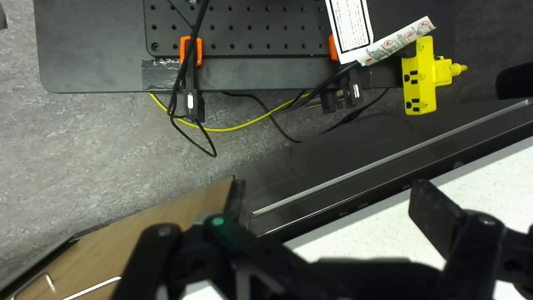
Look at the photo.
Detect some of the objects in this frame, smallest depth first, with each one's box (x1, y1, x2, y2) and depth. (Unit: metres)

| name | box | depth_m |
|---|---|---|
| orange black clamp | [179, 36, 205, 122] | 0.399 |
| black perforated metal plate | [144, 0, 331, 57] | 0.421 |
| brown wooden board | [16, 178, 232, 300] | 0.730 |

